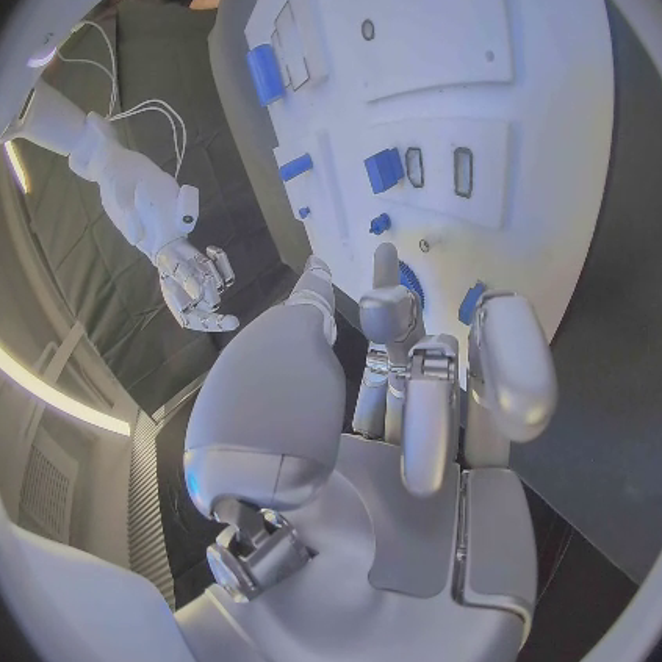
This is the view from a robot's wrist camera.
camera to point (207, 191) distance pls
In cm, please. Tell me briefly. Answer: The range from the camera to point (207, 191) is 87.5 cm.
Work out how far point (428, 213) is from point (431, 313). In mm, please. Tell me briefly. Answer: The distance separating point (428, 213) and point (431, 313) is roughly 88 mm.
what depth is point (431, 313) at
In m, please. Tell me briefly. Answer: From the lens, point (431, 313) is about 0.202 m away.
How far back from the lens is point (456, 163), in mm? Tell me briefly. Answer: Along the camera's viewing axis, point (456, 163) is 95 mm out.
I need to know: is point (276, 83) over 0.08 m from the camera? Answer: yes
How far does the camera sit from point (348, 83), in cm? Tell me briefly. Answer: The camera is separated from point (348, 83) by 12.8 cm.
